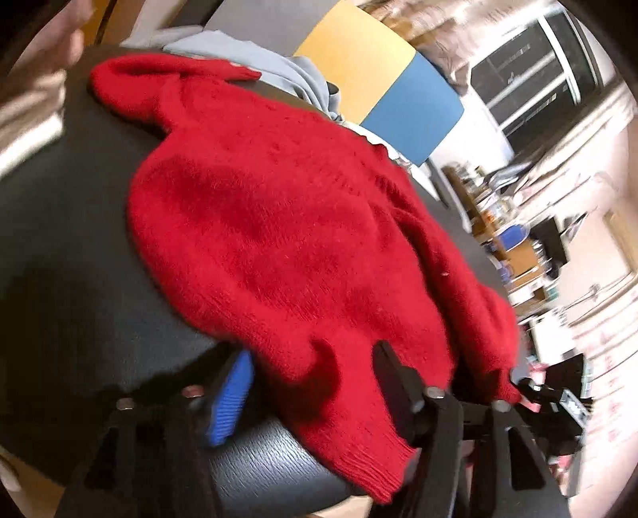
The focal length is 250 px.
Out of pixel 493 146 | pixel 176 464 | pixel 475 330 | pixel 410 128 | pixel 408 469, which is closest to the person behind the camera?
pixel 176 464

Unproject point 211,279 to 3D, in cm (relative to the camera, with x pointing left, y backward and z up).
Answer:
(5.2, -11.7, -0.2)

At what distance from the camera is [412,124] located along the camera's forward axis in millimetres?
848

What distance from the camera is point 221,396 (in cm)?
7.1

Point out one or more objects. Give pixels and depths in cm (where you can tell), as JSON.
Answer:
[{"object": "dark bench", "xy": [72, 247]}, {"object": "light blue garment", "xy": [279, 68], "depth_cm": 50.9}]

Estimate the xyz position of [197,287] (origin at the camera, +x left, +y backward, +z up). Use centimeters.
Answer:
(5.8, -11.2, -0.6)

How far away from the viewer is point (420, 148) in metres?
0.94

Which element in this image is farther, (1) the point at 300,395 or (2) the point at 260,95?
(2) the point at 260,95

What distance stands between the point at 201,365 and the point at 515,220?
185.9 centimetres

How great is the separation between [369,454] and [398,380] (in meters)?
0.07

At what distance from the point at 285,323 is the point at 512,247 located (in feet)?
8.06

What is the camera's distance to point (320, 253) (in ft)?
0.51

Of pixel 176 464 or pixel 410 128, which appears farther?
pixel 410 128

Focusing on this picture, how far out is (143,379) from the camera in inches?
3.33

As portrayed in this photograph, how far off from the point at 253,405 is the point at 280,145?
0.704ft

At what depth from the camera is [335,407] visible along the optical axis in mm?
118

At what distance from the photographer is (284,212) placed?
0.15 metres

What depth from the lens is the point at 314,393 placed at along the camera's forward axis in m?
0.12
